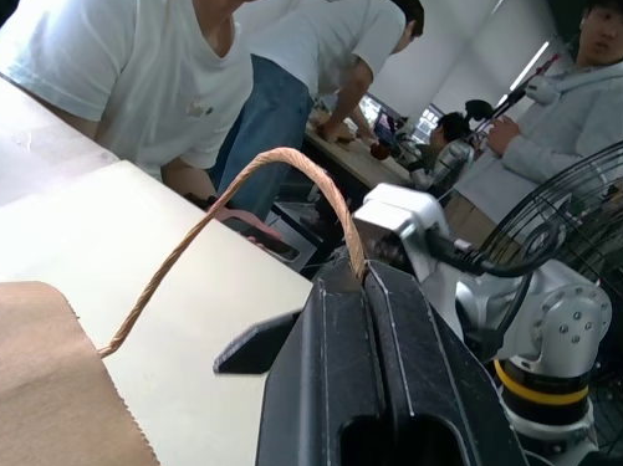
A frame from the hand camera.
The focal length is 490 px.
Q1. Could you estimate how far point (460, 346) is from the camera?
A1. 6.8 cm.

Q2. What's the depth of point (391, 219) in this frame?
A2. 23.5 cm.

Q3. Estimate depth: point (403, 224).
A3. 23.1 cm.

